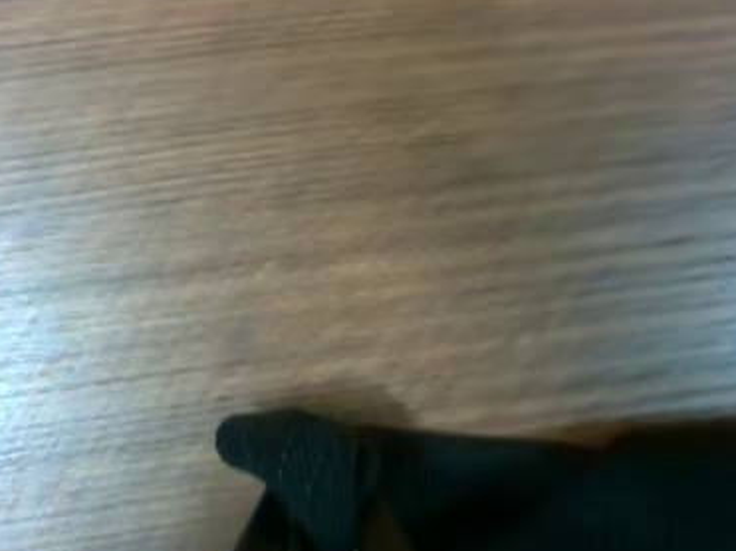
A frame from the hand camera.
How far does point 506,46 lie from the point of view of this shot in centimeters?
10.8
How much distance separates the camera from point 203,494 in centimeters?
10.0
Report the depth value at point 689,189. Use centimeters.
11.0
